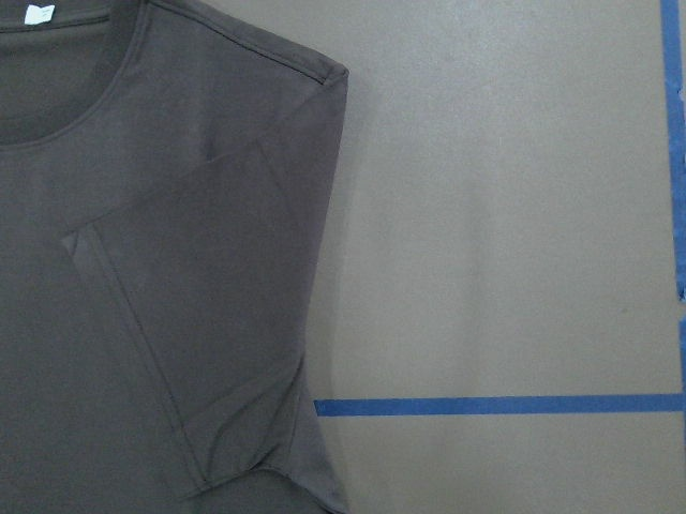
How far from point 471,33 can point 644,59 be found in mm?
100

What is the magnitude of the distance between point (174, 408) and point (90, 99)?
0.20 metres

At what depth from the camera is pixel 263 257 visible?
29.9 centimetres

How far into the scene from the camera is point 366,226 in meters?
0.29

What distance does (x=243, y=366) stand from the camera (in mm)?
295

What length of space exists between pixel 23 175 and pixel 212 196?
0.413 feet

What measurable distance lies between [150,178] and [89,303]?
0.09 m

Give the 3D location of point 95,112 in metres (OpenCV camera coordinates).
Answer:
(-0.157, -0.090, 0.312)

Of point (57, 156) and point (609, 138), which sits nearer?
point (609, 138)

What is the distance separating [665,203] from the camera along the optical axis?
0.920 ft

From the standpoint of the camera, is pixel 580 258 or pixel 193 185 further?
pixel 193 185

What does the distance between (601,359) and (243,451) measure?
0.700 feet

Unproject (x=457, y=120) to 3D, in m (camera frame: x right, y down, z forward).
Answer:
(0.067, -0.080, 0.293)

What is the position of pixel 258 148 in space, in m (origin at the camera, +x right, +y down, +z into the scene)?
(-0.052, -0.065, 0.302)

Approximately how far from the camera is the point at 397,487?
11.36 inches

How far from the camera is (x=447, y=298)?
0.29 meters

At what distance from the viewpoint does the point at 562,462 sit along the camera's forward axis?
0.28 metres

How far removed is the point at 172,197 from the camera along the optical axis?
0.30m

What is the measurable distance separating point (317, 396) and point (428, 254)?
0.351ft

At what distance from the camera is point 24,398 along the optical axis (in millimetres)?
308
